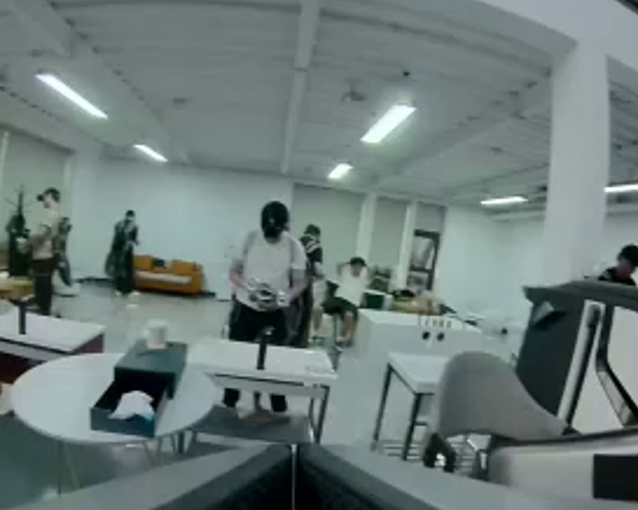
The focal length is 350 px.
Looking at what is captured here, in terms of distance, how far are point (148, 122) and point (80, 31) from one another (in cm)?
225.2

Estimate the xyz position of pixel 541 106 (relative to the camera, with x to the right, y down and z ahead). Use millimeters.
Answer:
(1962, -1315, 2757)

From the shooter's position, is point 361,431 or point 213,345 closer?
point 213,345

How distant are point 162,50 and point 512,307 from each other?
721.5 cm

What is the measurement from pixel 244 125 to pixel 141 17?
2488 millimetres

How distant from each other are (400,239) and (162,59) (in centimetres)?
507.1

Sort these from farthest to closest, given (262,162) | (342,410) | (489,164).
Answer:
(262,162)
(489,164)
(342,410)

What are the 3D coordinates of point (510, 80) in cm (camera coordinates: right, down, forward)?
(170.5, -154.7, 279.5)

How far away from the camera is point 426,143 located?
16.295ft

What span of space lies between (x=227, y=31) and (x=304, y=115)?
6.362 ft

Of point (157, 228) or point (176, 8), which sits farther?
point (157, 228)

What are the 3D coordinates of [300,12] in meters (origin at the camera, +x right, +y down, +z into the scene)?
(-0.112, -1.691, 2.210)

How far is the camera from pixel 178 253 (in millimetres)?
6389

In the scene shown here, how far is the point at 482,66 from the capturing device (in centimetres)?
266.7

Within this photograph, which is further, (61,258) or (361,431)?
(61,258)

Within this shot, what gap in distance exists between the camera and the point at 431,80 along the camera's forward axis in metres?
3.078

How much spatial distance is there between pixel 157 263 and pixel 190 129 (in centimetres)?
268.3

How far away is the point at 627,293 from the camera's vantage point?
952 millimetres

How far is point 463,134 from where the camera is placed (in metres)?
3.976

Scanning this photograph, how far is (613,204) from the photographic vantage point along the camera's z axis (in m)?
4.497

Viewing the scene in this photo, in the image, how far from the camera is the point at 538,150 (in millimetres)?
4350

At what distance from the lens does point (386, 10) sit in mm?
2133

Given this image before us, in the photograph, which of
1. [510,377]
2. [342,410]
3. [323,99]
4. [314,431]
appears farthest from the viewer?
[323,99]
